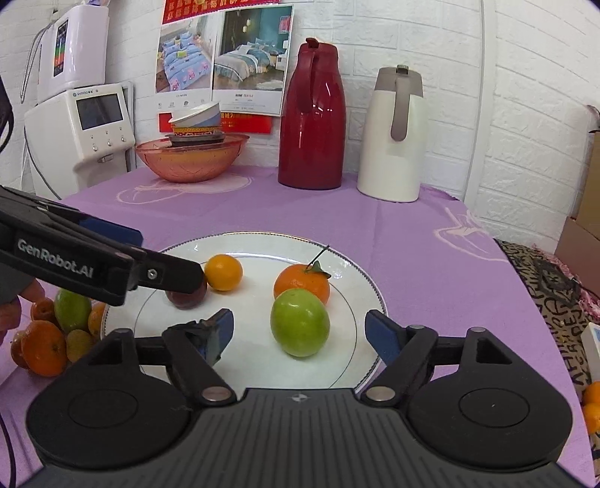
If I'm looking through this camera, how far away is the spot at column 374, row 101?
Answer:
0.456 metres.
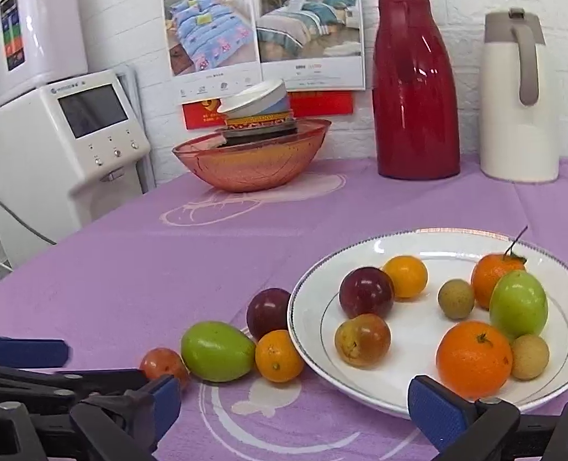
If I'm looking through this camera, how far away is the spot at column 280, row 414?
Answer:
0.210 metres.
